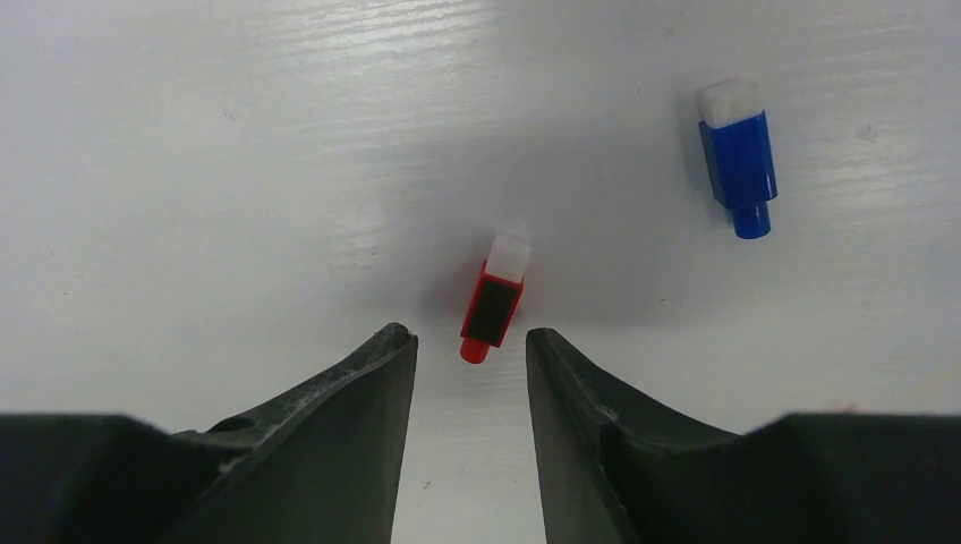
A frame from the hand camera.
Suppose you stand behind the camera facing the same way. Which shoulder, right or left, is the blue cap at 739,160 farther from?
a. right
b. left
b.
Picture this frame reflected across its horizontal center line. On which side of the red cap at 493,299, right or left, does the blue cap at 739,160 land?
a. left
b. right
b.
